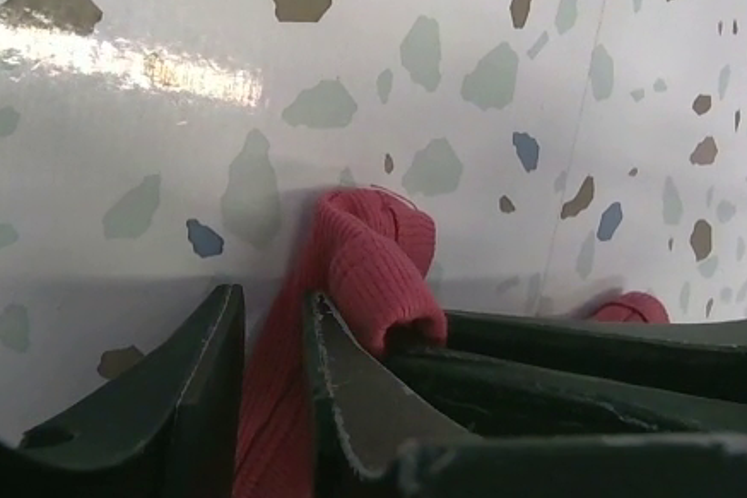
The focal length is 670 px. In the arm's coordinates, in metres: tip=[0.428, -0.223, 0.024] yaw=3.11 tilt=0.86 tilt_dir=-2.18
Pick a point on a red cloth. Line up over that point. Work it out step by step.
Red cloth: at (368, 254)
Going straight down, the gripper lands at: (248, 289)
Gap right in the picture: about 0.018 m
Gap up in the picture: about 0.011 m
Picture right, in the arm's axes = (cos(yaw), sin(yaw)) = (cos(3.11), sin(3.11)) = (-1.000, 0.032)
Picture up, in the arm's axes = (-sin(yaw), cos(yaw)) = (-0.032, -1.000)
Move = gap right * picture right + gap up * picture up = 0.018 * (-1.000, 0.032) + 0.011 * (-0.032, -1.000) = (-0.018, -0.010) m
New position = tip + move = (0.428, -0.223) + (-0.018, -0.010) = (0.410, -0.233) m
Distance to move = sqrt((-0.018)^2 + (-0.010)^2) = 0.021 m
Lined up to begin with (within 0.02 m)? 0.021 >= 0.02, so no
